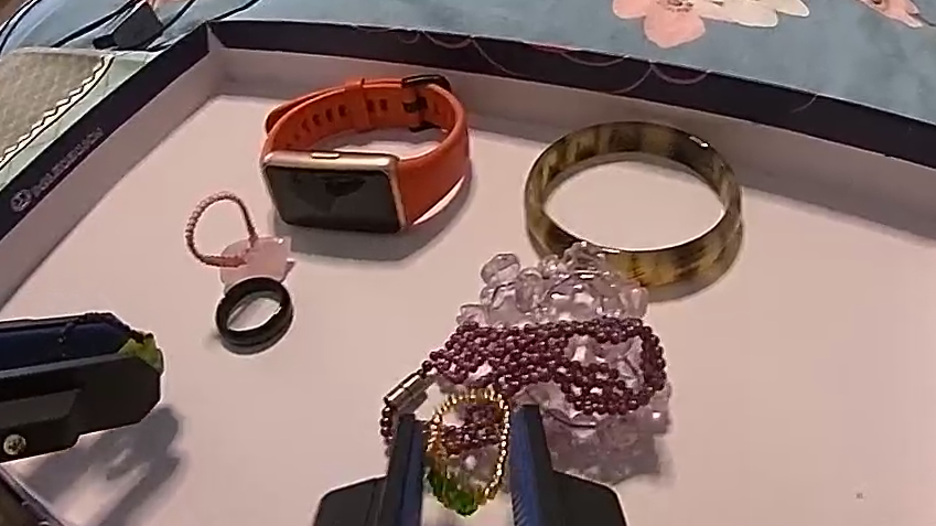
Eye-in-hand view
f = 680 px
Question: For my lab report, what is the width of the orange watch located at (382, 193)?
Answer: approx. 0.061 m

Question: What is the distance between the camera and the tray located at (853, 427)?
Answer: approx. 0.134 m

